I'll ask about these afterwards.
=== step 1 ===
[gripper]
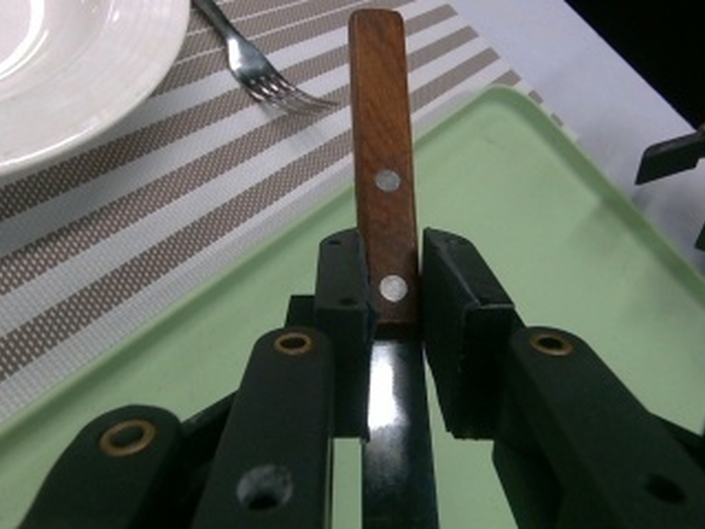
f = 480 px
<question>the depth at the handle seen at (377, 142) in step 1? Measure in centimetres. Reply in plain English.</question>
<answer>10.9 cm or so.</answer>
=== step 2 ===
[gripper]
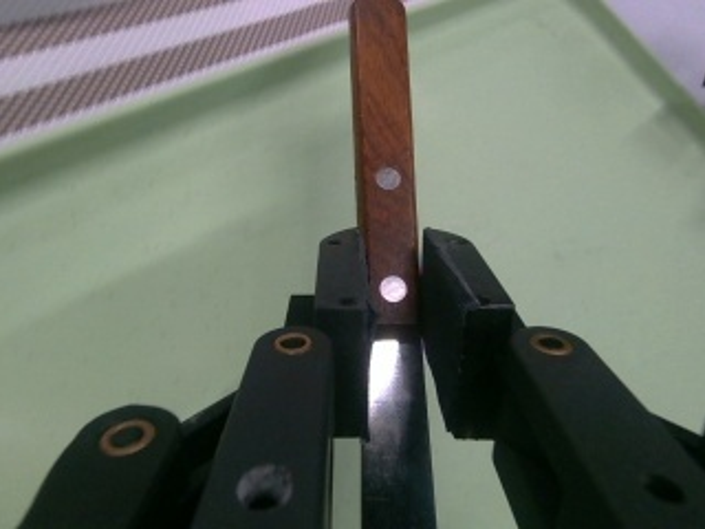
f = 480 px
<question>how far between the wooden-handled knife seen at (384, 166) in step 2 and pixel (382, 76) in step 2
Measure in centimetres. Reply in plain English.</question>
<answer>My estimate is 2.4 cm.</answer>
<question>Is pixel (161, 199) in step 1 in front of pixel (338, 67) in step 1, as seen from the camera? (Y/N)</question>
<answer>Y</answer>
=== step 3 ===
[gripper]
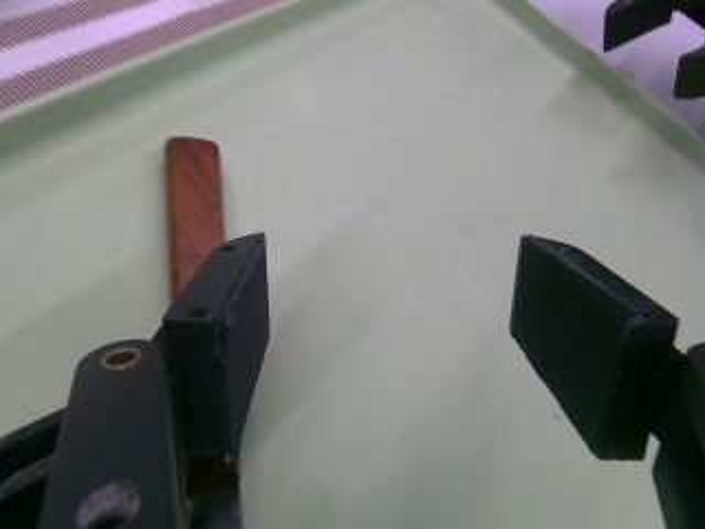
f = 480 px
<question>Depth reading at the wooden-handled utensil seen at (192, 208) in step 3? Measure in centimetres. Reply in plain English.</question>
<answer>13.4 cm or so.</answer>
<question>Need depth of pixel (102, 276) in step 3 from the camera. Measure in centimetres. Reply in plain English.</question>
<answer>Somewhere near 12.4 cm.</answer>
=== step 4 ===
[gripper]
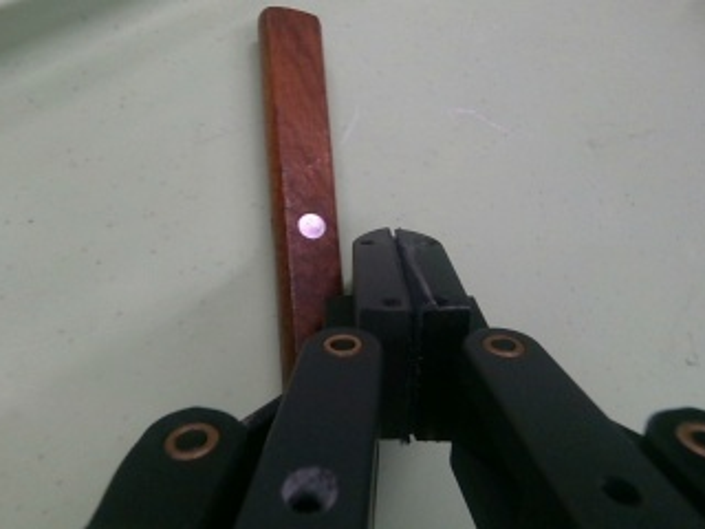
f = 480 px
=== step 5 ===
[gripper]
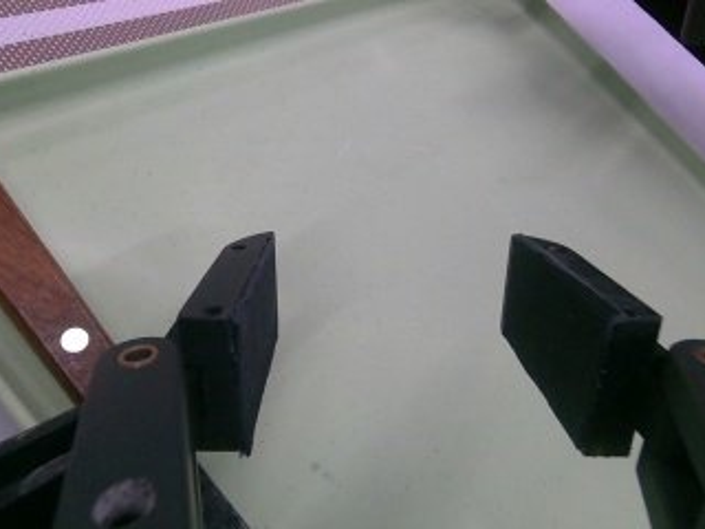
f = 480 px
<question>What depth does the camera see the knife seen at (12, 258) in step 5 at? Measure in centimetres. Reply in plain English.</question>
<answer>That's 10.8 cm.</answer>
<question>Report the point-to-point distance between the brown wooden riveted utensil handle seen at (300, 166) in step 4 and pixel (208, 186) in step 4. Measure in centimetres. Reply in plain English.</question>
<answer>About 2.2 cm.</answer>
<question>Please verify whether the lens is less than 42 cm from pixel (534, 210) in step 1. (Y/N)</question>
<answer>Y</answer>
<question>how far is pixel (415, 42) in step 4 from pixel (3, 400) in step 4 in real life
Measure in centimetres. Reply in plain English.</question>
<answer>Approximately 13.9 cm.</answer>
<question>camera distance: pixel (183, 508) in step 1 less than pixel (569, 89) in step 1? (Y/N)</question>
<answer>Y</answer>
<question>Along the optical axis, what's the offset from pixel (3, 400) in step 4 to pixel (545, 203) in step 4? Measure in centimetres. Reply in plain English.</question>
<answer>Roughly 5.8 cm.</answer>
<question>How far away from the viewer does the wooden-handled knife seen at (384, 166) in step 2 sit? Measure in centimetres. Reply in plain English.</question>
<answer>Depth: 10.5 cm.</answer>
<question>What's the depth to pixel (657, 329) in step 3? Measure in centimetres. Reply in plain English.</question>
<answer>Roughly 6.8 cm from the viewpoint.</answer>
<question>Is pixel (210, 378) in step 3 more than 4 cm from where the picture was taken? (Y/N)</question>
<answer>Y</answer>
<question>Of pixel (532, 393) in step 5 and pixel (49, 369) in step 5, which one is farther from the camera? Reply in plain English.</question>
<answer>Pixel (532, 393) in step 5 is farther.</answer>
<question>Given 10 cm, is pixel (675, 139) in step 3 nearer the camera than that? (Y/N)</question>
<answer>N</answer>
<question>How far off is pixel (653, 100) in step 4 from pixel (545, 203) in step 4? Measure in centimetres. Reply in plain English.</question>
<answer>Around 7.7 cm.</answer>
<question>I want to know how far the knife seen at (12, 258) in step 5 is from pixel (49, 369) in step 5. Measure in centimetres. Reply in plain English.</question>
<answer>Somewhere around 2.7 cm.</answer>
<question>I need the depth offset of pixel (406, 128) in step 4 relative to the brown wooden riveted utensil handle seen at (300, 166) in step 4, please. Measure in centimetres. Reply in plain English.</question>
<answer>About 2.2 cm.</answer>
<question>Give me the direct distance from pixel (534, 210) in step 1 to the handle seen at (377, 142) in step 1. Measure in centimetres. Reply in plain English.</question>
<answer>approx 20.2 cm</answer>
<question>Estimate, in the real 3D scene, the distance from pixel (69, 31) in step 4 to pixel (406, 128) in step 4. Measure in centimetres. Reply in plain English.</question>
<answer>Roughly 8.7 cm.</answer>
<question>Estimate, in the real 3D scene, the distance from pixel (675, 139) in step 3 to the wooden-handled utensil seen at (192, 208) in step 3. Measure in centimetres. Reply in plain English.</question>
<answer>Close to 27.7 cm.</answer>
